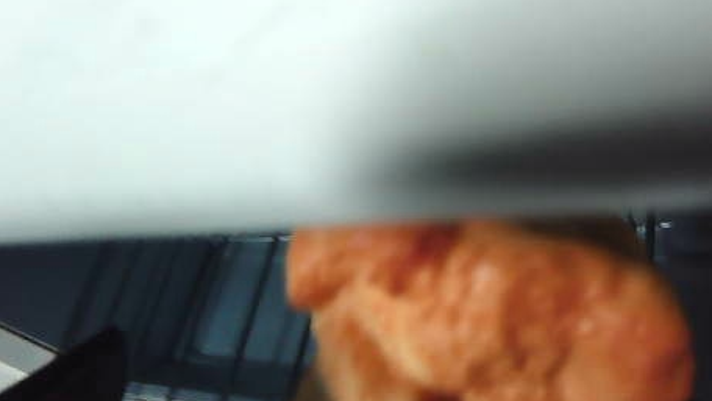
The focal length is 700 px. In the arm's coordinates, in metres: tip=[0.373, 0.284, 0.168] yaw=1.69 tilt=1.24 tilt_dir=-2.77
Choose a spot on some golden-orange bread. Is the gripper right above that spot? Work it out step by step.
Golden-orange bread: at (489, 351)
Where the gripper would land: (339, 347)
Offset right in the picture ≈ 0.038 m
Offset up in the picture ≈ -0.027 m
Picture right, in the arm's axes = (cos(yaw), sin(yaw)) = (cos(1.69), sin(1.69)) = (-0.119, 0.993)
Picture up, in the arm's axes = (-sin(yaw), cos(yaw)) = (-0.993, -0.119)
Move = offset right * picture right + offset up * picture up = 0.038 * (-0.119, 0.993) + (-0.027) * (-0.993, -0.119) = (0.022, 0.041) m
Target = tip + move = (0.373, 0.284) + (0.022, 0.041) = (0.395, 0.325) m
Distance to move = sqrt(0.022^2 + 0.041^2) = 0.047 m
Lined up (within 0.02 m)? 0.047 >= 0.02, so no
